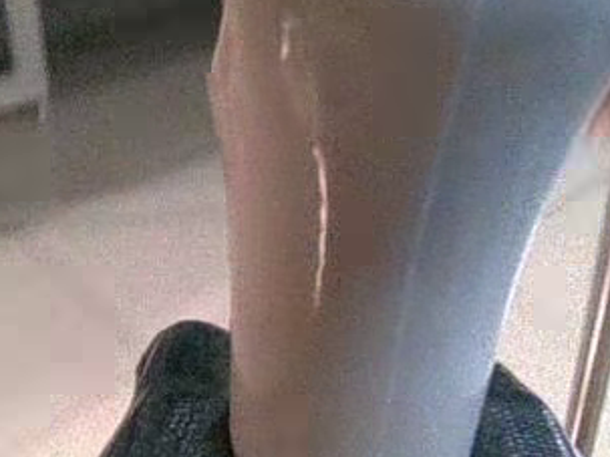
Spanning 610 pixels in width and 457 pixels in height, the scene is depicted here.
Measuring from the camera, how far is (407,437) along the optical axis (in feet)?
0.198

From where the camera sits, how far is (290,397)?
0.197 ft

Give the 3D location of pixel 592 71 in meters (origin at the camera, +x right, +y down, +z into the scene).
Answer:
(0.020, -0.011, 0.059)

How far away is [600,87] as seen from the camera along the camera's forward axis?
0.196 feet

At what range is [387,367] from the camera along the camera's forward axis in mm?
57

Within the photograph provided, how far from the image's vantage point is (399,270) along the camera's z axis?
2.13 inches

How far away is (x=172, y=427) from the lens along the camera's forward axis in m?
0.069

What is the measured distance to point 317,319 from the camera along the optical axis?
5.6 centimetres

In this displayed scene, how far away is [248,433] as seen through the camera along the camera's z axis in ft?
0.212

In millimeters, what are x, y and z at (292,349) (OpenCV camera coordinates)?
(-1, 9, 58)

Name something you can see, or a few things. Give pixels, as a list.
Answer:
- pale broom handle [377, 220]
